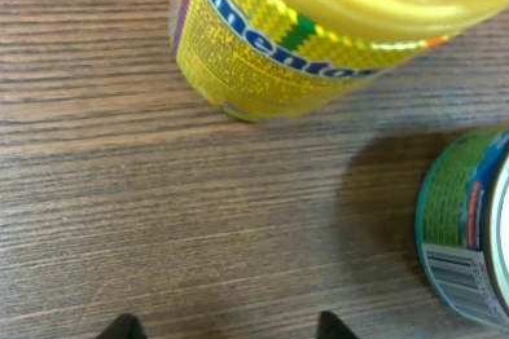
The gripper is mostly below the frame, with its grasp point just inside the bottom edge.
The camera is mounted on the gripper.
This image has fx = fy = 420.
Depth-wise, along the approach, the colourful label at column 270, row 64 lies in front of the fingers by 1.6 cm.
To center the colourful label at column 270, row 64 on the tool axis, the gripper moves 0.9 cm to the right and 5.7 cm up.
